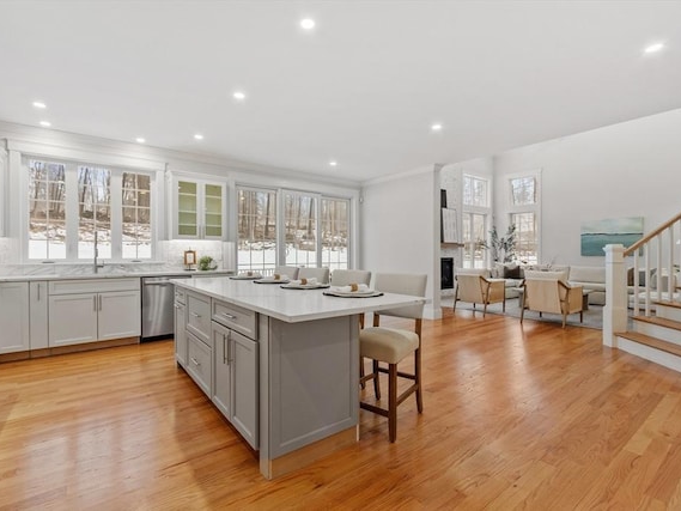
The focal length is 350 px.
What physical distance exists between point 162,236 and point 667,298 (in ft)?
22.9

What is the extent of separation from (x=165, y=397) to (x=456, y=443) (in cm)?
218

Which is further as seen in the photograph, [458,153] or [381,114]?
[458,153]

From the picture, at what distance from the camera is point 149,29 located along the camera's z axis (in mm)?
2350

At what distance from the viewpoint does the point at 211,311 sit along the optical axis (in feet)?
7.98

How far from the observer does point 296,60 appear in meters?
2.78

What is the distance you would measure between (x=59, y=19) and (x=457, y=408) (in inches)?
150

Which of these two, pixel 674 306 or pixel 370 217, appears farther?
pixel 370 217

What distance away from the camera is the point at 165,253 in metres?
5.12

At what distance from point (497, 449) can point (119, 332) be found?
4185 mm

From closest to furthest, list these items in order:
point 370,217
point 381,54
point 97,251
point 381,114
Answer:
point 381,54, point 381,114, point 97,251, point 370,217

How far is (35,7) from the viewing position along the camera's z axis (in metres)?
2.13

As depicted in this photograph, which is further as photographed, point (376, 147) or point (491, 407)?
point (376, 147)

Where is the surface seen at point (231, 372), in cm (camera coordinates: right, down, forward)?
(-66, 71, 210)

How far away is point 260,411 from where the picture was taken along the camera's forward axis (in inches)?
70.7

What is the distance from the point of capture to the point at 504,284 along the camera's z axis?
684 cm

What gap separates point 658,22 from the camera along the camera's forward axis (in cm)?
236

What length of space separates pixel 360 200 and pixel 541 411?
18.5 ft

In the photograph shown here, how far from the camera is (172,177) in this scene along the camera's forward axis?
5.03 metres

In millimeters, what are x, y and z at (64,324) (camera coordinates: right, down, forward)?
(-3101, 776, 3841)

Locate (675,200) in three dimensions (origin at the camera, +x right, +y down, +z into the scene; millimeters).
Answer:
(6909, -1141, 7408)

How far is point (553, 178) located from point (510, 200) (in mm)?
1231

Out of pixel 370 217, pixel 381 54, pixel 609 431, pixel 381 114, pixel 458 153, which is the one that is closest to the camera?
pixel 609 431
